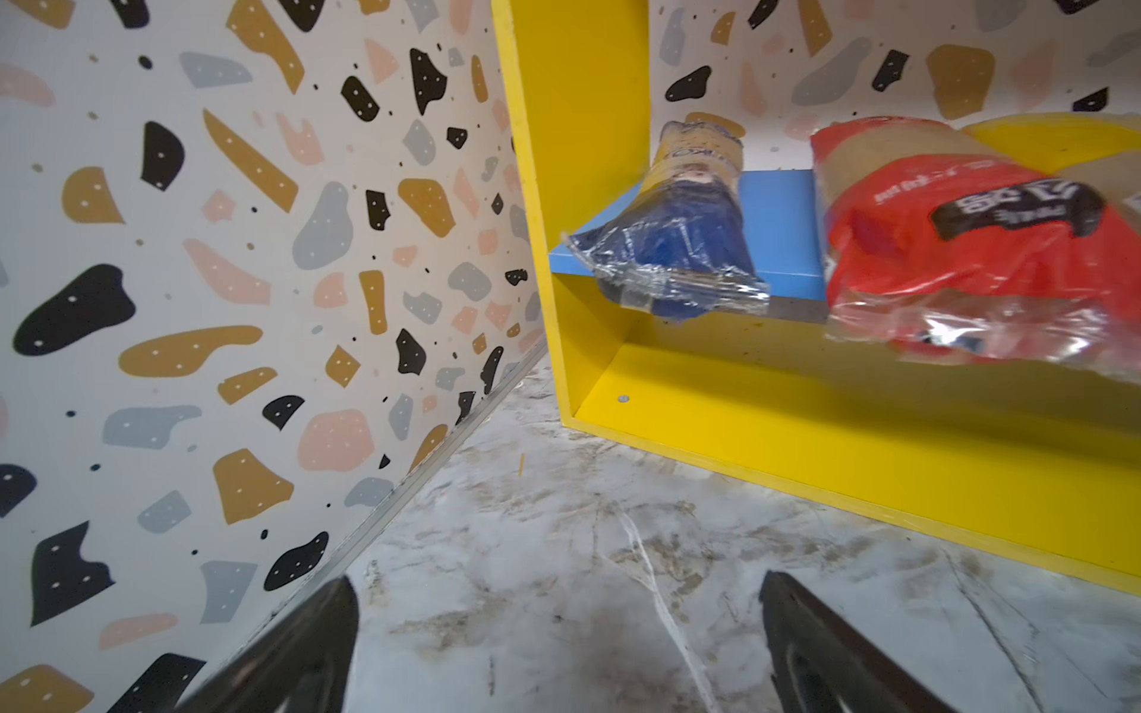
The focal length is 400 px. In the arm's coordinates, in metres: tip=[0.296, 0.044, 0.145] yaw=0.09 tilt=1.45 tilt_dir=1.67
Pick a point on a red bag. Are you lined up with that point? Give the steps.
Red bag: at (963, 247)
Spot straight below the gripper: below the picture
Gap right in the picture ≈ 0.128 m
Gap up in the picture ≈ 0.068 m
Picture right, in the arm's axes = (cos(yaw), sin(yaw)) = (cos(0.09), sin(0.09)) = (0.996, 0.090)
Picture up, in the arm's axes = (-sin(yaw), cos(yaw)) = (-0.090, 0.996)
Move = gap right × picture right + gap up × picture up = 0.128 × (0.996, 0.090) + 0.068 × (-0.090, 0.996) = (0.121, 0.079) m
Target = tip + move = (0.296, 0.044) + (0.121, 0.079) = (0.417, 0.123) m
Distance to move = √(0.121² + 0.079²) = 0.145 m
Lined up (within 0.02 m)? 0.145 ≥ 0.02, so no
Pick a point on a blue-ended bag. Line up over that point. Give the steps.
Blue-ended bag: at (679, 259)
Spot straight below the gripper: below the picture
Gap right in the picture ≈ 0.054 m
Gap up in the picture ≈ 0.110 m
Picture right, in the arm's axes = (cos(yaw), sin(yaw)) = (cos(0.09), sin(0.09)) = (0.996, 0.090)
Picture up, in the arm's axes = (-sin(yaw), cos(yaw)) = (-0.090, 0.996)
Move = gap right × picture right + gap up × picture up = 0.054 × (0.996, 0.090) + 0.110 × (-0.090, 0.996) = (0.044, 0.114) m
Target = tip + move = (0.296, 0.044) + (0.044, 0.114) = (0.340, 0.158) m
Distance to move = √(0.044² + 0.114²) = 0.122 m
Lined up before the move (within 0.02 m)? 0.122 ≥ 0.02, so no
